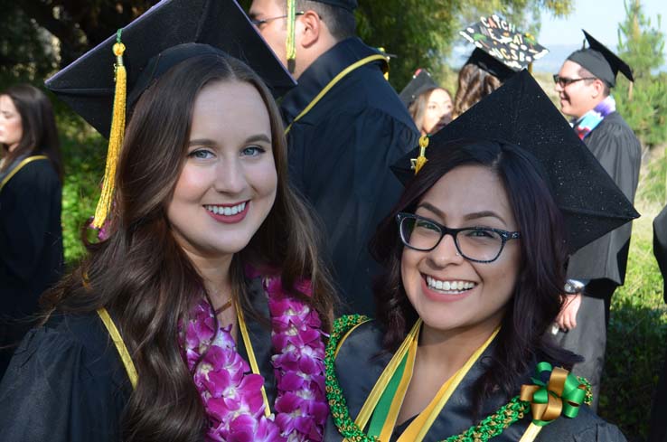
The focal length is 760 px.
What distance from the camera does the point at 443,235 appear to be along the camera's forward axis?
6.07 feet

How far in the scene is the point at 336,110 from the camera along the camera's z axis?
3.39 m

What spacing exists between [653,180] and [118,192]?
8.44 m

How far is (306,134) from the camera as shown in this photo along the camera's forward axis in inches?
134

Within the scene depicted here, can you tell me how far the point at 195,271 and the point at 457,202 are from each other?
2.54 feet

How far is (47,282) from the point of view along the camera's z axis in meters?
4.98

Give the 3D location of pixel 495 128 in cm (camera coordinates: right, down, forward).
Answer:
(43, -25, 201)

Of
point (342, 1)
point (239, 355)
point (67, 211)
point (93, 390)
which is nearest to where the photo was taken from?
point (93, 390)

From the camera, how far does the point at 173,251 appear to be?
6.81 ft

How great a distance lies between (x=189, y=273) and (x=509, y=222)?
2.89 feet

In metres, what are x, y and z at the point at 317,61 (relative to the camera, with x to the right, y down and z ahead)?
(-0.07, -0.75, 3.57)

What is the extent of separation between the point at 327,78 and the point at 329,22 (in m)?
0.30

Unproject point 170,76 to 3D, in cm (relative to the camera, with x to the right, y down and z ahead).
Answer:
(-43, -38, 199)

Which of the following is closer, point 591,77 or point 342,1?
point 342,1

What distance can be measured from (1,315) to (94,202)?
3.97m

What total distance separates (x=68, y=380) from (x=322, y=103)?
1.99 meters

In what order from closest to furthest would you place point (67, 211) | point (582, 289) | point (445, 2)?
point (582, 289)
point (67, 211)
point (445, 2)

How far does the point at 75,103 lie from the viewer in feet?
7.35

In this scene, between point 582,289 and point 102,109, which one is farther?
point 582,289

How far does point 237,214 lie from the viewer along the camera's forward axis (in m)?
2.03

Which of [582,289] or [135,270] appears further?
[582,289]

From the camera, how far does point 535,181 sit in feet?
6.10

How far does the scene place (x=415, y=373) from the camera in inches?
80.4
